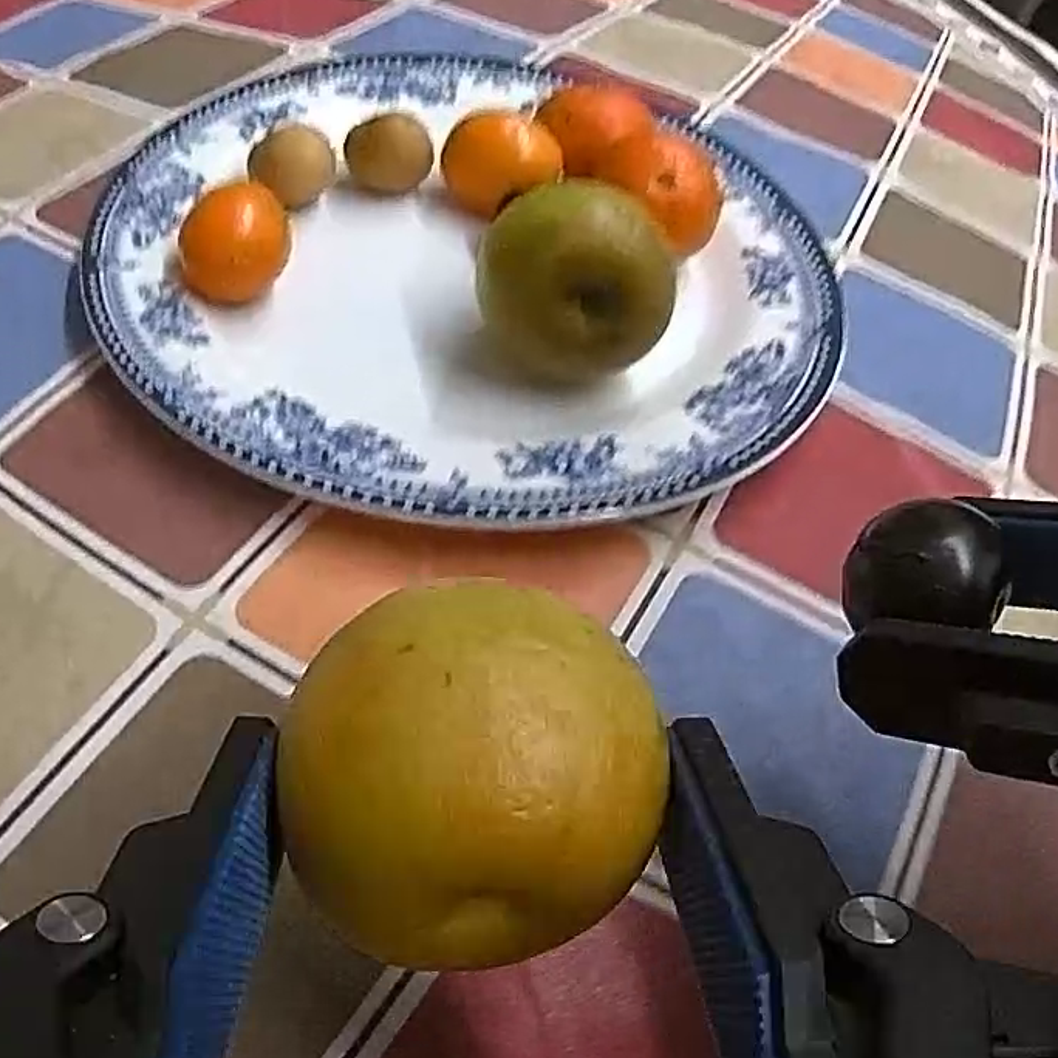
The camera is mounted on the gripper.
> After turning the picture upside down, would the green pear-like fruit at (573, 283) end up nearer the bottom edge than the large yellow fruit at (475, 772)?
yes
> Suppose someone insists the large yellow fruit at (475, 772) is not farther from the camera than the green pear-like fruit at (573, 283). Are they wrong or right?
right
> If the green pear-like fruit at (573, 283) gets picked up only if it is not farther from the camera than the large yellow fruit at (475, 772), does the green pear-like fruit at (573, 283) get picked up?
no
